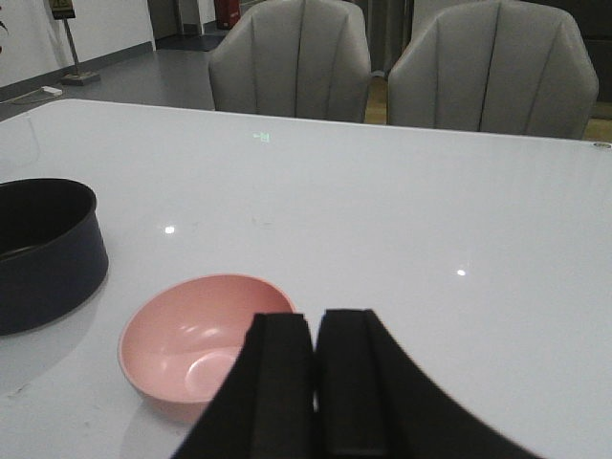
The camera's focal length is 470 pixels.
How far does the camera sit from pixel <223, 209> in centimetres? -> 63.6 cm.
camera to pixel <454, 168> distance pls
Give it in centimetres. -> Close to 72.8 cm.
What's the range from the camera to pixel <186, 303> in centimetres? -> The camera is 41.3 cm from pixel <186, 303>.
